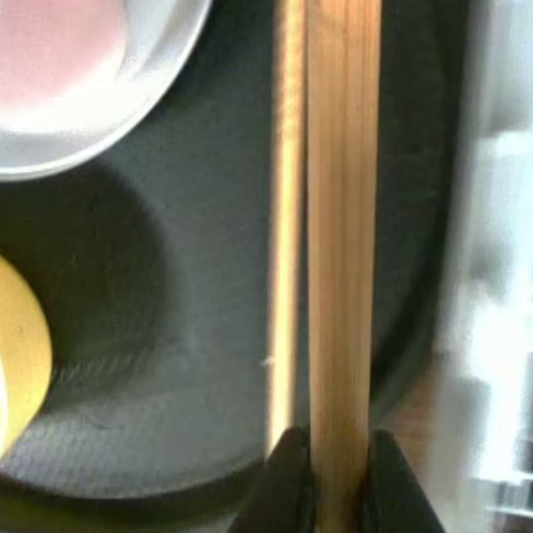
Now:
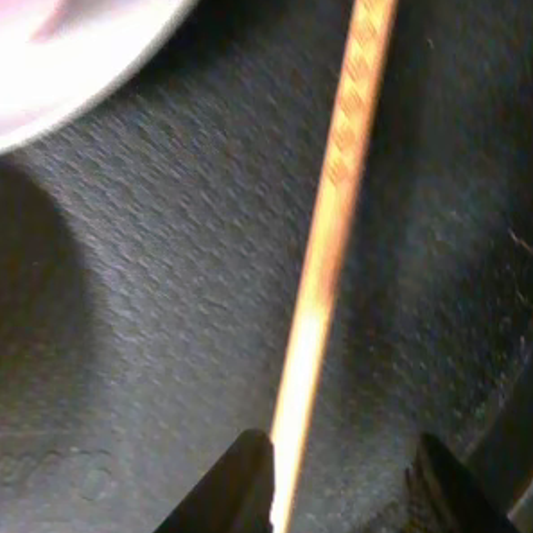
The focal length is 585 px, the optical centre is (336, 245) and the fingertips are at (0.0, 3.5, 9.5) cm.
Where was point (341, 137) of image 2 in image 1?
[290, 110]
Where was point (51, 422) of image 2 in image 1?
[143, 327]
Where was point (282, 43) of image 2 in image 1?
[250, 62]
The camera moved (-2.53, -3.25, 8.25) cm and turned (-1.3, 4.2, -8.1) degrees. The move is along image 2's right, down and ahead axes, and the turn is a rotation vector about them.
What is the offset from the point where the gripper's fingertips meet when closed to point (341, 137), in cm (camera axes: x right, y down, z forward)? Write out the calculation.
Same point in image 1: (290, 110)
Lens distortion: small
With the camera's turn undone = (290, 110) rotated by (1.3, -4.2, 8.1) degrees = (267, 87)
Disparity in x = 267 - 341 = -74 px
Pixels from centre = 267 - 336 = -69 px
Depth = (focal length * move right - pixels from centre * move ahead) / disparity = (585 * (-2.53) - (-69) * 8.25) / (-74) = (-1480.05 - (-569.25)) / (-74) = -910.8 / (-74) = 12.3 cm
Right of the camera = (x - centre x) * depth / focal length = (341 - 336) * 12.3 / 585 = 0.1 cm
Down from the camera = (y - centre y) * depth / focal length = (137 - 245) * 12.3 / 585 = -2.3 cm
Offset = (right, down, depth) - fingertips = (0.1, -2.3, 12.3) - (0.0, 3.5, 9.5) = (0.1, -5.8, 2.8) cm
If I closed now, would that point be between the fingertips? no
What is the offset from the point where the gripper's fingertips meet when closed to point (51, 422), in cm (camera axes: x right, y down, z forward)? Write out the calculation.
Same point in image 1: (143, 327)
Lens distortion: small
With the camera's turn undone = (143, 327) rotated by (1.3, -4.2, 8.1) degrees = (86, 284)
Disparity in y = 284 - 422 = -138 px
Pixels from centre = 284 - 245 = 39 px
Depth = (focal length * move down - pixels from centre * move ahead) / disparity = (585 * (-3.25) - 39 * 8.25) / (-138) = (-1901.25 - 321.75) / (-138) = -2223 / (-138) = 16.1 cm
Right of the camera = (x - centre x) * depth / focal length = (51 - 336) * 16.1 / 585 = -7.8 cm
Down from the camera = (y - centre y) * depth / focal length = (422 - 245) * 16.1 / 585 = 4.9 cm
Offset = (right, down, depth) - fingertips = (-7.8, 4.9, 16.1) - (0.0, 3.5, 9.5) = (-7.8, 1.4, 6.6) cm
If I closed now, would that point be between the fingertips? no
